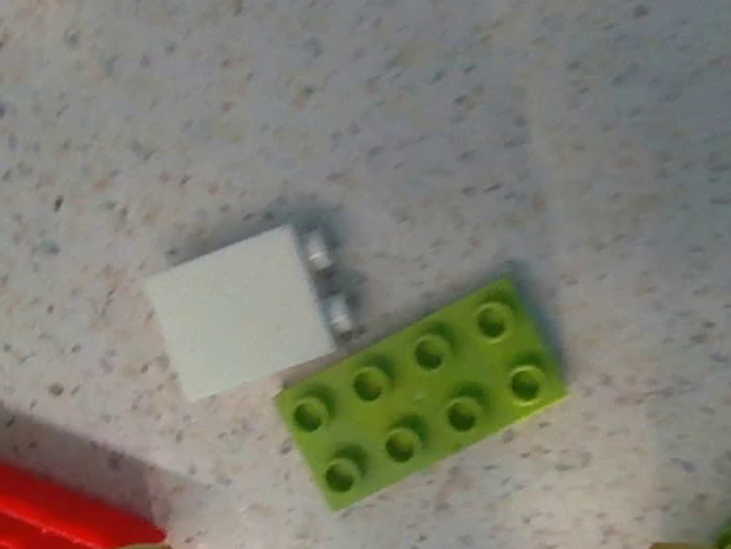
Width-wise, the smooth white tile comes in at 3.1 centimetres.
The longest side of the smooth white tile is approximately 4.4 centimetres.
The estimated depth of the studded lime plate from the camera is 19.4 centimetres.
